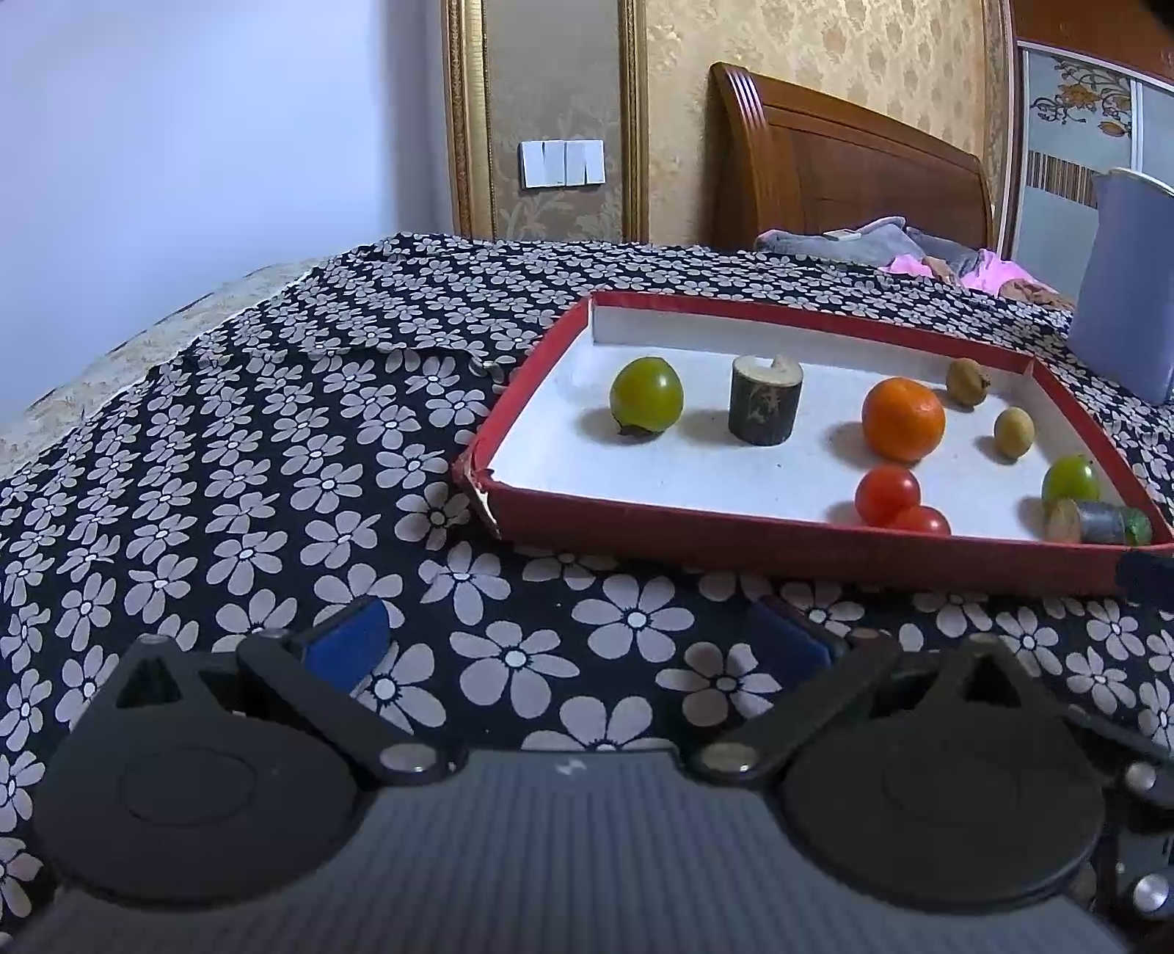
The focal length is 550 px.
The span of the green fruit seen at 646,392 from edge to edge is 0.035 m.
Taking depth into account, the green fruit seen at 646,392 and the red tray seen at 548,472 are 0.057 m apart.
